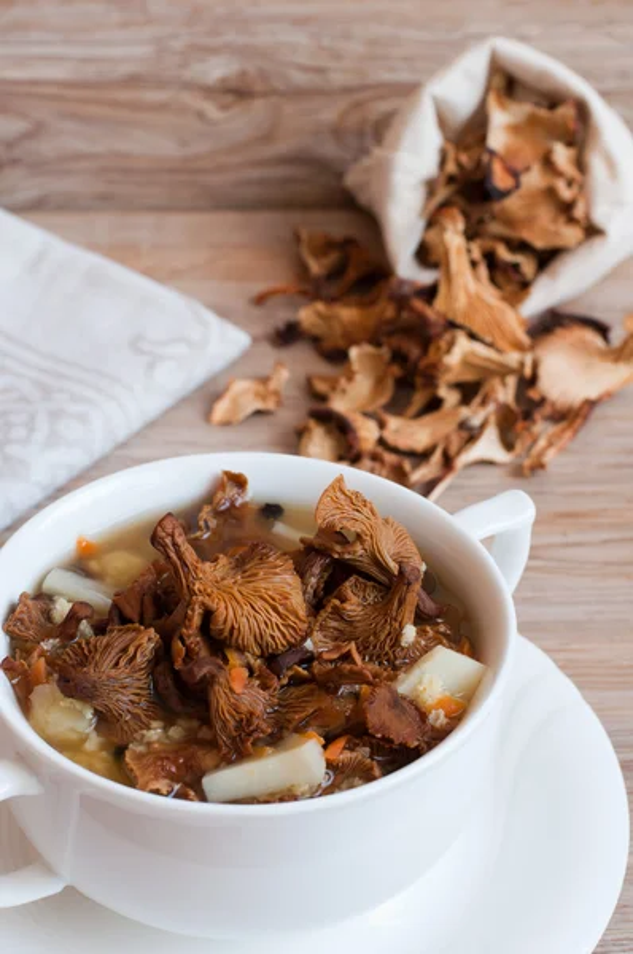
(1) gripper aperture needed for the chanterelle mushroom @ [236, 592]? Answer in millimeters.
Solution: approx. 30 mm
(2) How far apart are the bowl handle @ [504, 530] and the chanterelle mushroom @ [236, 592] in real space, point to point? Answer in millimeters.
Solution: approx. 81 mm
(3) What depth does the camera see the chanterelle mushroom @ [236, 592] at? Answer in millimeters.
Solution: approx. 432 mm
